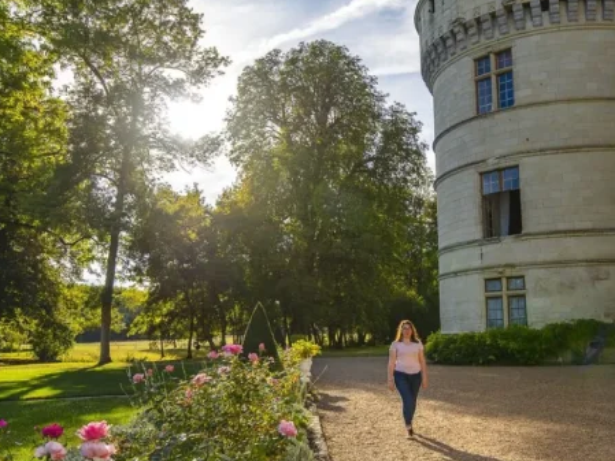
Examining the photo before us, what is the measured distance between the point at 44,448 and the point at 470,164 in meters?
17.9

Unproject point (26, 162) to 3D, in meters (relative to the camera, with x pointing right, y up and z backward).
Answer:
(-8.32, 2.06, -22.14)

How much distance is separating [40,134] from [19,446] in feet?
53.0

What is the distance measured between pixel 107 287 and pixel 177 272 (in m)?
3.28

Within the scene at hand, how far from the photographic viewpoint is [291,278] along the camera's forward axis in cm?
2893

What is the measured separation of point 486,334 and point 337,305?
43.3ft

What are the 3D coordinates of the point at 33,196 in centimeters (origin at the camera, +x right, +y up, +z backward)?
(-905, 114, -2462)

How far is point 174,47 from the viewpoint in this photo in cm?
2725

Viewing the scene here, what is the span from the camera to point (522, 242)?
18.0 metres

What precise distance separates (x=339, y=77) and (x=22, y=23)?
41.9ft

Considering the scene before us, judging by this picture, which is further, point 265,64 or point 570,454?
point 265,64

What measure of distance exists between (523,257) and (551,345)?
8.80 ft

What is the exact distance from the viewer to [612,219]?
17.2 metres

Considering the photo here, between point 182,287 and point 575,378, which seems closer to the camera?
point 575,378

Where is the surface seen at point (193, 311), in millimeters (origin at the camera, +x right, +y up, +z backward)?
(-4676, -3502, -30339)

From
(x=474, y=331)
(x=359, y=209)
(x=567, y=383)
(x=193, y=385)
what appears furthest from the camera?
(x=359, y=209)

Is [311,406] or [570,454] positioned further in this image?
[311,406]

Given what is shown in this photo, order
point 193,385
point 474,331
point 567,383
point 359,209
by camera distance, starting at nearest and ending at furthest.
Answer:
1. point 193,385
2. point 567,383
3. point 474,331
4. point 359,209

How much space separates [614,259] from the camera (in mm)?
16986

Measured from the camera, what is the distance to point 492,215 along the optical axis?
19207mm

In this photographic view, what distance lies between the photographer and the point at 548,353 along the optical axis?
1618 centimetres

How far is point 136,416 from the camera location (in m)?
6.46

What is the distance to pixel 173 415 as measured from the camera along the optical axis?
4917 millimetres
